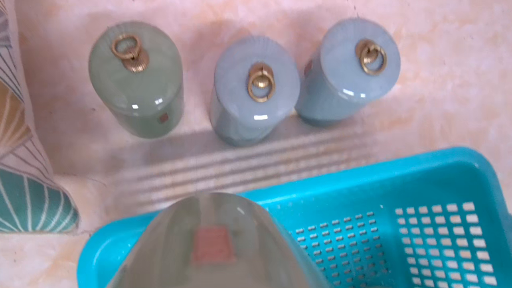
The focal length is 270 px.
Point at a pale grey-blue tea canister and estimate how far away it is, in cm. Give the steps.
Position in the image: (353, 67)
Edges: (312, 54), (380, 97)
Size in pixels = √((380 − 312)² + (97 − 54)²) = 80 px
Real size ≈ 7.5 cm
Distance = focal length × real size ÷ size in pixels = 270 × 7.5 ÷ 80 = 25.3 cm
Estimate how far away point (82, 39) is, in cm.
32.1
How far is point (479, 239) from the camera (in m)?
0.248
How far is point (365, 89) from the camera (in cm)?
25.3
